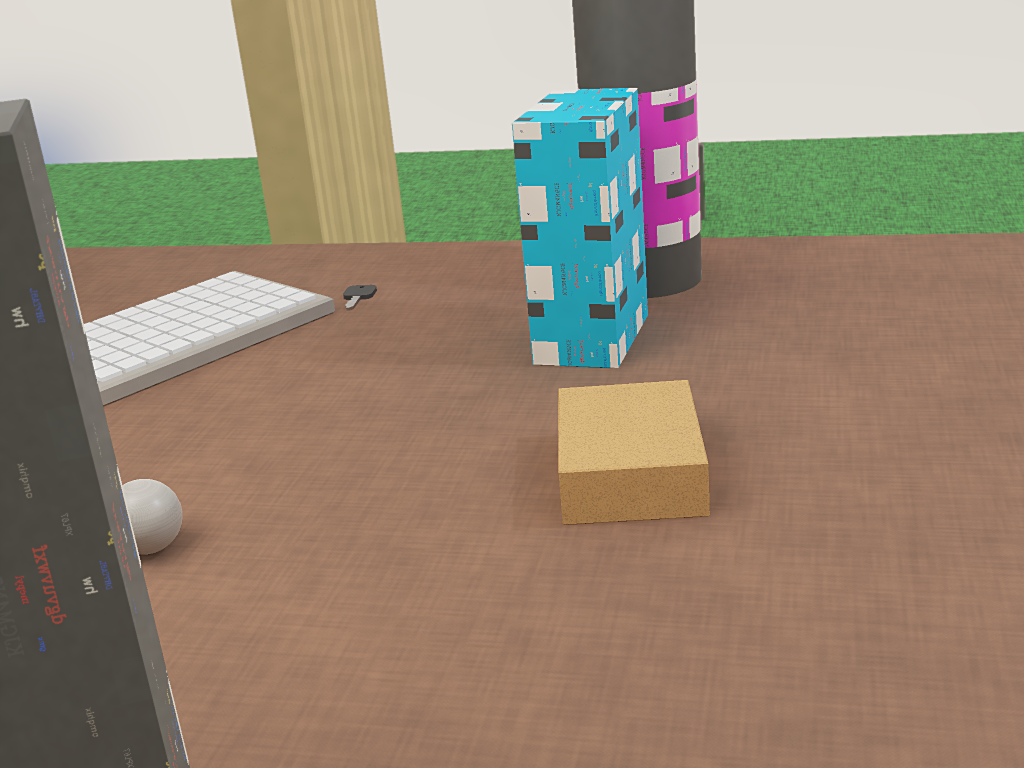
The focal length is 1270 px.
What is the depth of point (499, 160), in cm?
510.4
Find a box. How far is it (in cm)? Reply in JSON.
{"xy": [631, 453], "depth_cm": 66.2}
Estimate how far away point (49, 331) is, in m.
0.35
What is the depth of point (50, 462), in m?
0.37
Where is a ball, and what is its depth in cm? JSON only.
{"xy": [152, 514], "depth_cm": 65.3}
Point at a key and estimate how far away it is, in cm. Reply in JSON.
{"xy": [358, 294], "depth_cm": 101.6}
